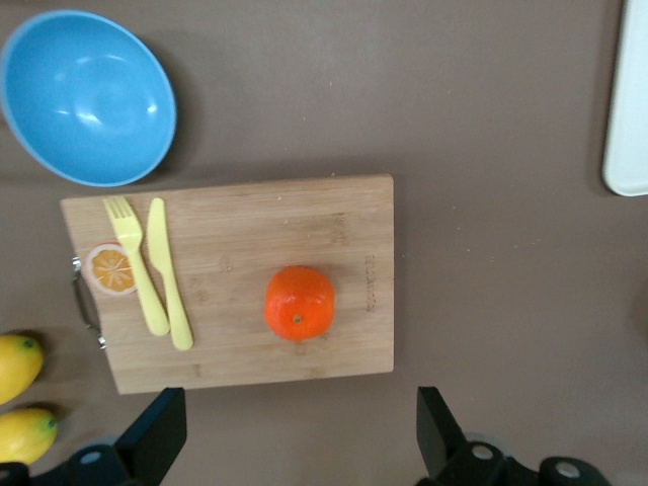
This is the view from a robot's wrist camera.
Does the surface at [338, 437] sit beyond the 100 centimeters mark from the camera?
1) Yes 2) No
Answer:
2
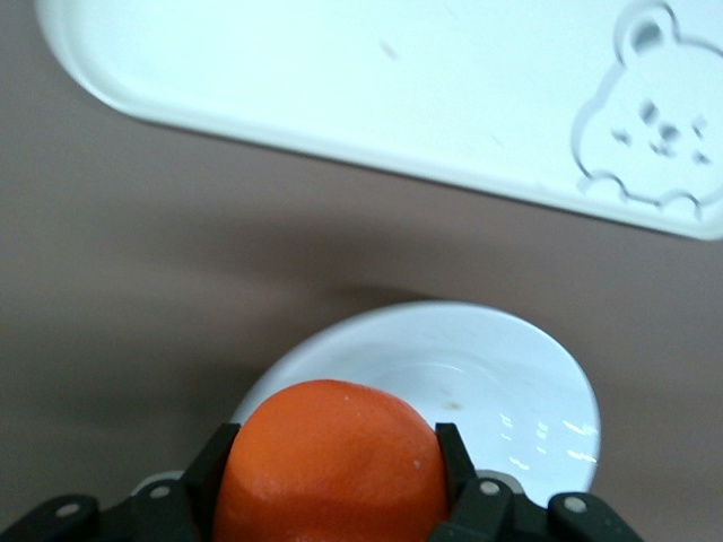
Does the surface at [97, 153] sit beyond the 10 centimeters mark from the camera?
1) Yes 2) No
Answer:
1
